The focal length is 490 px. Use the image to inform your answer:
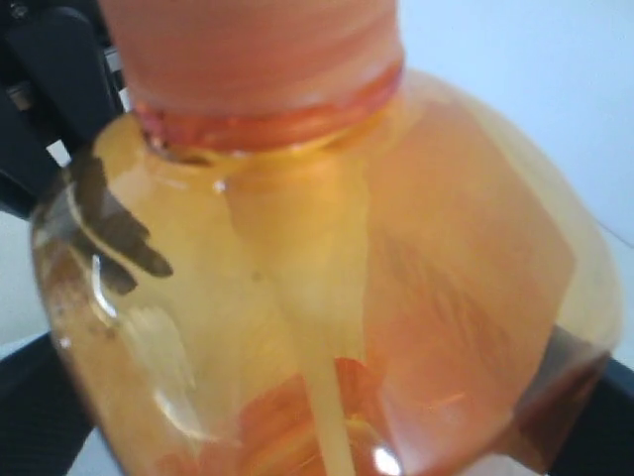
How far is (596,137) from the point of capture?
0.328 meters

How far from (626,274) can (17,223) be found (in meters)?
0.453

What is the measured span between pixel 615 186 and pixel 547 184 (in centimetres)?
5.0

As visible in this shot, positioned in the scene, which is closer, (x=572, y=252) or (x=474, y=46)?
(x=572, y=252)

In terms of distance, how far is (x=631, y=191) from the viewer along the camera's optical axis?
31.6 cm

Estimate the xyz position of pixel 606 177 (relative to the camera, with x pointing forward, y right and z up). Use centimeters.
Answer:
(33.2, 19.6, 2.7)

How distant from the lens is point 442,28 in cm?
44.6

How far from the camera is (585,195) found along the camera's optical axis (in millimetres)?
354

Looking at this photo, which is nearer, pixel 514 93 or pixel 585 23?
pixel 585 23

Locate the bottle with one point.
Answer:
(327, 249)

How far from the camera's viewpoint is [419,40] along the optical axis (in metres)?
0.486

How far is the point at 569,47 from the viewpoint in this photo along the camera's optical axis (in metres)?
0.322

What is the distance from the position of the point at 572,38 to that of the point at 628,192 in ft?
0.349

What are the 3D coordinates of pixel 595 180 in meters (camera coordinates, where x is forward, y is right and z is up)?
(0.342, 0.194, 0.025)

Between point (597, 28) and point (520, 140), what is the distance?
111 mm

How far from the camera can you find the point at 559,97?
13.62 inches

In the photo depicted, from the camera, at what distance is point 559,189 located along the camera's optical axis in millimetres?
367
